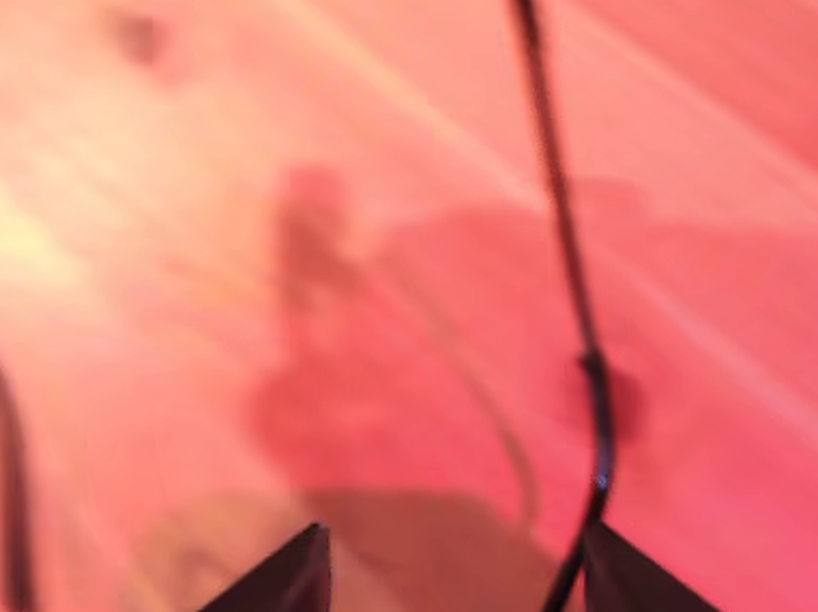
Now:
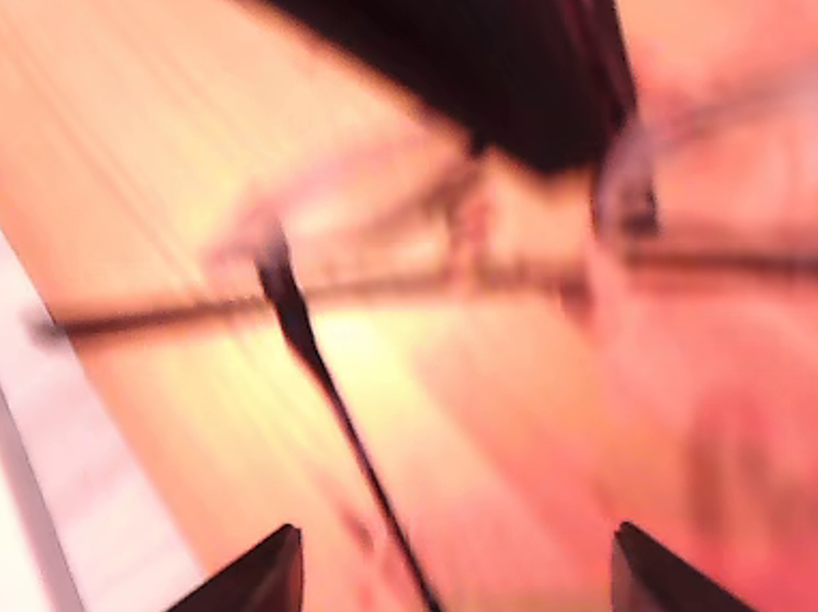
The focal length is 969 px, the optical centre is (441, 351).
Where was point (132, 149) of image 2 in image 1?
out of view
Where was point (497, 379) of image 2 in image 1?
[53, 133]
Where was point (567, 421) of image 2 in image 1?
[133, 176]
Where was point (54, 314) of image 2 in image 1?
out of view
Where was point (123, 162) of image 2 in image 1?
out of view
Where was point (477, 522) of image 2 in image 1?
[25, 291]
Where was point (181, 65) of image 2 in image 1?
out of view
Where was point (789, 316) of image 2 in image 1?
[371, 55]
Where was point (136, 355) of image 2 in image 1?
out of view
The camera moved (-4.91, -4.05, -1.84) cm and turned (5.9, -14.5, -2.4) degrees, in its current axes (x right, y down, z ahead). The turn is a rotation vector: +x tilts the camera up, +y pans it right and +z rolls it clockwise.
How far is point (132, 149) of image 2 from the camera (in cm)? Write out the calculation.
In image 1: out of view, so can't triangulate
Depth by eye: about 39.9 cm
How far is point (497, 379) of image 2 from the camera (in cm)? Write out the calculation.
In image 1: (53, 133)
Lens distortion: small
With the camera's turn undone = (53, 133) rotated by (-5.9, 14.5, 2.4) degrees = (327, 237)
Parallax in x = 327 - 497 = -170 px
Pixels from centre = 327 - 441 = -114 px
Depth = (focal length * move right - pixels from centre * move ahead) / parallax = (969 * (-4.91) - (-114) * (-1.84)) / (-170) = (-4757.79 - 209.76) / (-170) = -4967.55 / (-170) = 29.2 cm
